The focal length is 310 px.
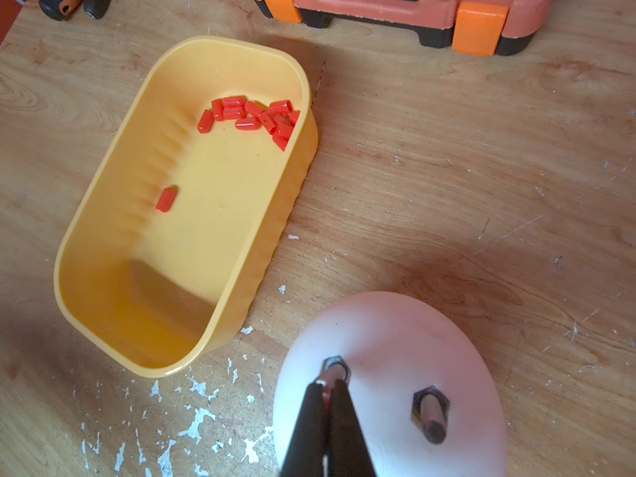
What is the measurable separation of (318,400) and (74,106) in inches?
19.42

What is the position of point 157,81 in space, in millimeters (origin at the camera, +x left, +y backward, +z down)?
(147, -283, -135)

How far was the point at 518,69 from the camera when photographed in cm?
24.8

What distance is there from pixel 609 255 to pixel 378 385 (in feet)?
0.661

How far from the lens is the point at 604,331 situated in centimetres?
20.1

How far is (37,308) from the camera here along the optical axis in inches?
13.85

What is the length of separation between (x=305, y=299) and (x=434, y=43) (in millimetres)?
236

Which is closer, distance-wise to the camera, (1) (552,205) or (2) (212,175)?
(1) (552,205)

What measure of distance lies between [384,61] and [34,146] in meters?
0.456

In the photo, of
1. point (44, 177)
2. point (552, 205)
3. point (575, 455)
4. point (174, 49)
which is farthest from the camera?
point (44, 177)

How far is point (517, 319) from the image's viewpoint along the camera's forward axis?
0.709 feet

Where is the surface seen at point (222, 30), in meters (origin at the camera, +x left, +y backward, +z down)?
(0.112, -0.355, -0.228)

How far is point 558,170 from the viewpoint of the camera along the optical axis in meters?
0.225

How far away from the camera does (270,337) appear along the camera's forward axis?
26.7 cm

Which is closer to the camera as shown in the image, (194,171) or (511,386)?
(511,386)

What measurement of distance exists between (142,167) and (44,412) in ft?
0.808

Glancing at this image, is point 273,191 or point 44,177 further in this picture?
point 44,177

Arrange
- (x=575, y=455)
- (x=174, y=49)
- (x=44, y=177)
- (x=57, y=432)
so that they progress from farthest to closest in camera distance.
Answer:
(x=44, y=177) → (x=57, y=432) → (x=174, y=49) → (x=575, y=455)

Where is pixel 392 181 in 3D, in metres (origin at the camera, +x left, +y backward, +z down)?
(-0.064, -0.261, -0.046)

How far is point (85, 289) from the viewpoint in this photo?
10.60 inches

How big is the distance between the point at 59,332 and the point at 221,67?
0.305 meters

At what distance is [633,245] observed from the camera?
0.668ft

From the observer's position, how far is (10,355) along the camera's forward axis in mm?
350
